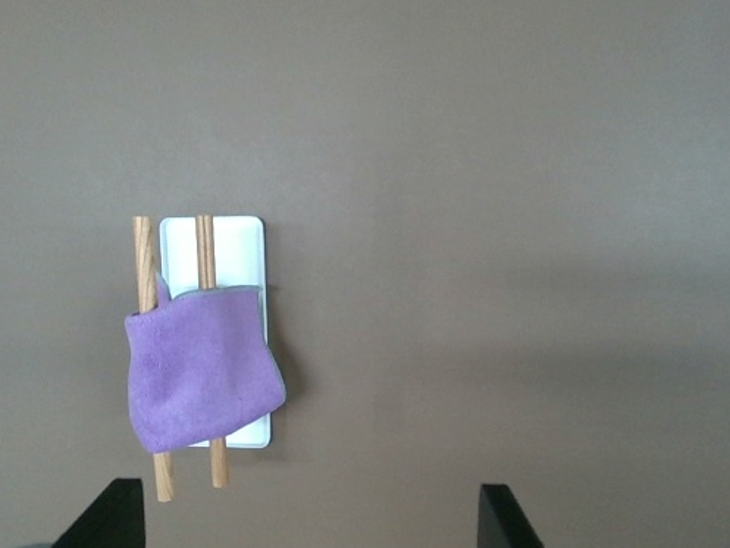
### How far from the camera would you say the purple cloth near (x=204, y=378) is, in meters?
0.476m

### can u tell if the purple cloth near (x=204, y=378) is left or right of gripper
Left

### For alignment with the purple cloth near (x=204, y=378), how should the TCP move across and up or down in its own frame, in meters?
0.110m to the left / 0.030m down

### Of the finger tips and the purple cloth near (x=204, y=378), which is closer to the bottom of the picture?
The finger tips

